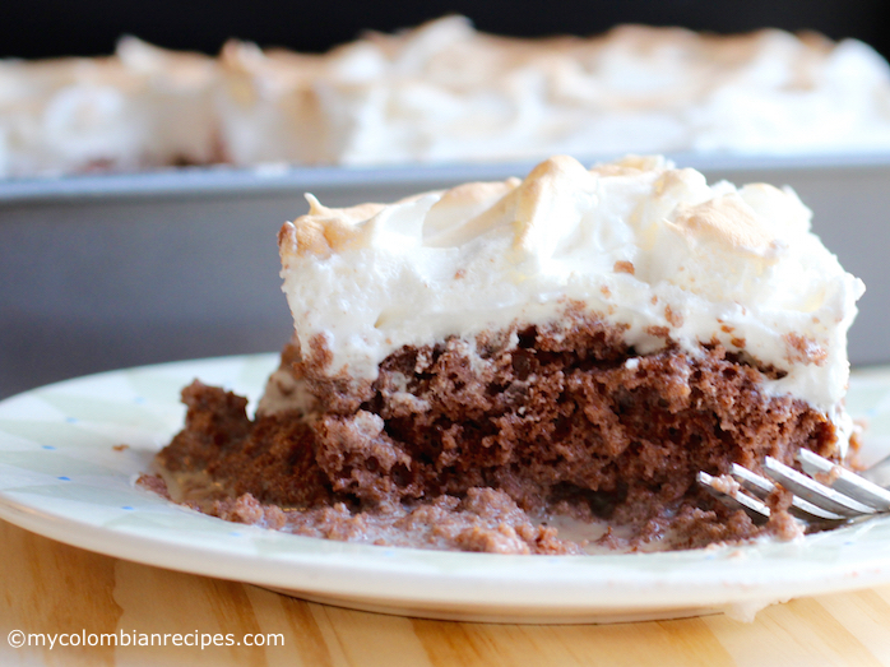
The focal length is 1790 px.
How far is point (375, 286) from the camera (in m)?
0.269
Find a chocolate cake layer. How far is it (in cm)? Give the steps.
Pixel: (500, 445)
Endpoints: (158, 461), (831, 430)
Size in the image = sqrt((831 - 158)^2 + (461 - 430)^2) = 674 px
True size: about 10.3 cm
Depth = focal length * true size / size in the image = 1790 * 10.3 / 674 = 27.4 cm
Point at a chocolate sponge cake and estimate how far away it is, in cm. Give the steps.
Pixel: (536, 366)
Endpoints: (158, 458), (862, 290)
Size in the image = sqrt((862 - 158)^2 + (458 - 290)^2) = 724 px
True size: about 11.0 cm
Depth = focal length * true size / size in the image = 1790 * 11.0 / 724 = 27.2 cm
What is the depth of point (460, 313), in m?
0.270
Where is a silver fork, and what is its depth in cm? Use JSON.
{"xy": [889, 471], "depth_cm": 28.5}
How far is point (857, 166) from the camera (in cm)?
37.5
